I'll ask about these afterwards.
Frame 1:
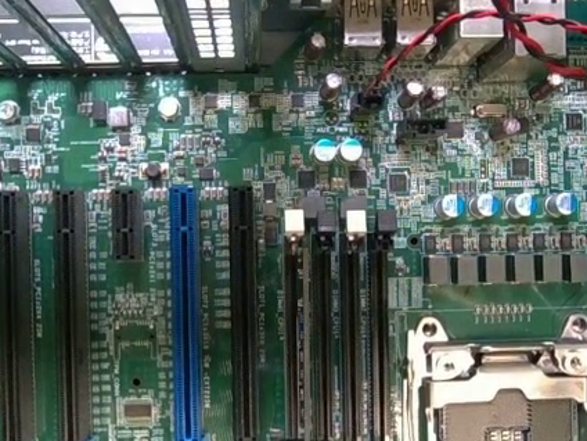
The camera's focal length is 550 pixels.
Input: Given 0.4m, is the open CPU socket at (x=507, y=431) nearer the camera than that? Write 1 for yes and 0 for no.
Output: 1
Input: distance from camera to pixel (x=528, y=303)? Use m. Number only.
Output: 0.204
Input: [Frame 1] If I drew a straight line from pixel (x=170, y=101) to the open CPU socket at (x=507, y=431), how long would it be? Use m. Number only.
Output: 0.171
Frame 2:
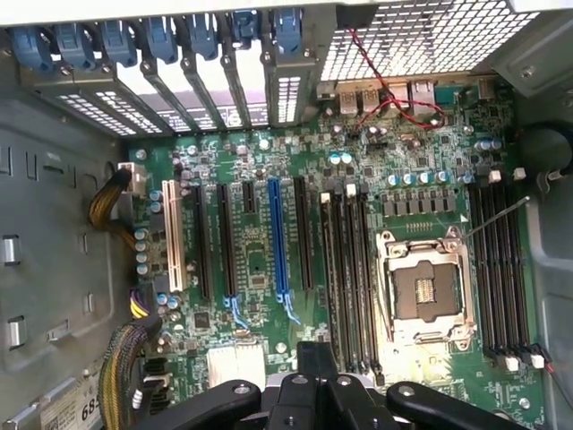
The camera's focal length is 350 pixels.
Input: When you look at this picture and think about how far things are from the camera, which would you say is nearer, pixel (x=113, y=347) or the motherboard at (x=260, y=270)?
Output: pixel (x=113, y=347)
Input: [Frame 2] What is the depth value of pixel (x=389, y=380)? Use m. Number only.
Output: 0.283
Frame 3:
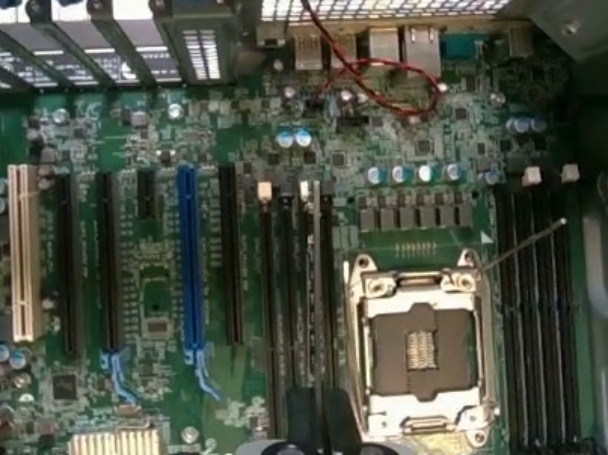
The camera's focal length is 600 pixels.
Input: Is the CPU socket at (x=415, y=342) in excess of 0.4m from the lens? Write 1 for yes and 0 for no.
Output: 0
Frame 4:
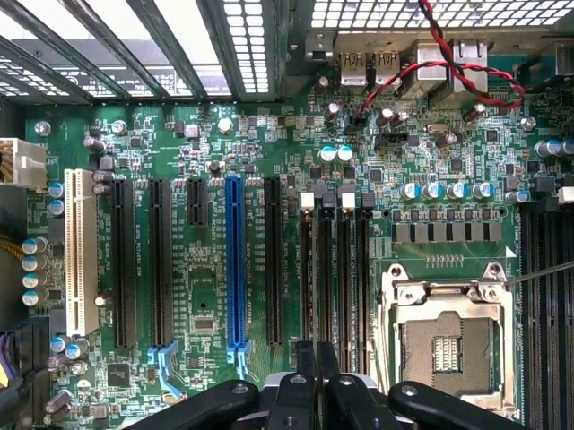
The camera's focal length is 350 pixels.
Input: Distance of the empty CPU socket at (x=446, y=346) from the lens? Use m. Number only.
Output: 0.194
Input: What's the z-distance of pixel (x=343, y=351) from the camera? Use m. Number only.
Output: 0.193
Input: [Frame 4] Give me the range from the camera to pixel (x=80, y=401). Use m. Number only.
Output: 0.193
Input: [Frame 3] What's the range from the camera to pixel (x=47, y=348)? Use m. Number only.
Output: 0.297
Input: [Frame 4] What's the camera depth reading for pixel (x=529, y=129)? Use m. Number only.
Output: 0.197
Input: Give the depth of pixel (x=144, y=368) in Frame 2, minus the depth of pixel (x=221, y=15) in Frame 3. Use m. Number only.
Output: 0.081
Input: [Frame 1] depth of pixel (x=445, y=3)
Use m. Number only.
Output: 0.193
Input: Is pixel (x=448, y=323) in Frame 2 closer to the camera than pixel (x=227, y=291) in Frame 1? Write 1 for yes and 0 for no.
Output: 0
